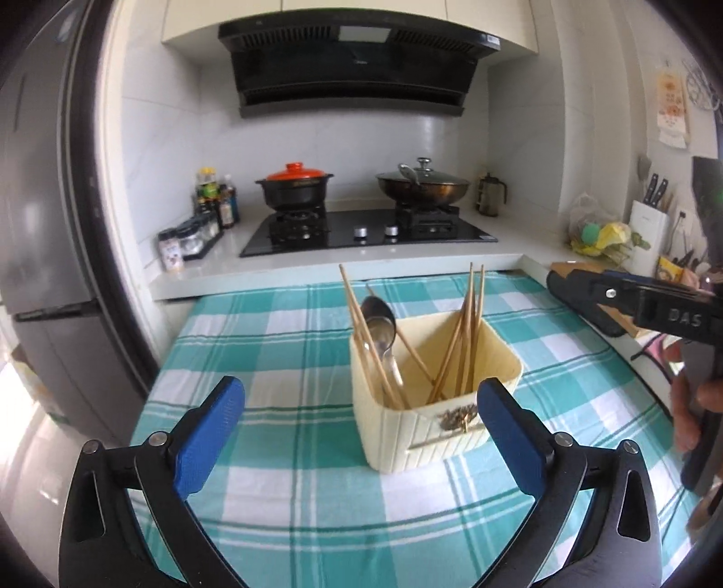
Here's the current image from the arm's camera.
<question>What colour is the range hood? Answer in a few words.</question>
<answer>Black</answer>
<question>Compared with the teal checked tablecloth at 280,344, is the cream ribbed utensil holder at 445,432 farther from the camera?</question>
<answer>No.</answer>
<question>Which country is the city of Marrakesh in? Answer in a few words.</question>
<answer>Morocco</answer>
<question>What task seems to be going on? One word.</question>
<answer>Tidying</answer>
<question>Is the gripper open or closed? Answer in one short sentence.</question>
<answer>The gripper is open.</answer>
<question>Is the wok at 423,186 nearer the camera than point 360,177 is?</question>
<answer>Yes.</answer>
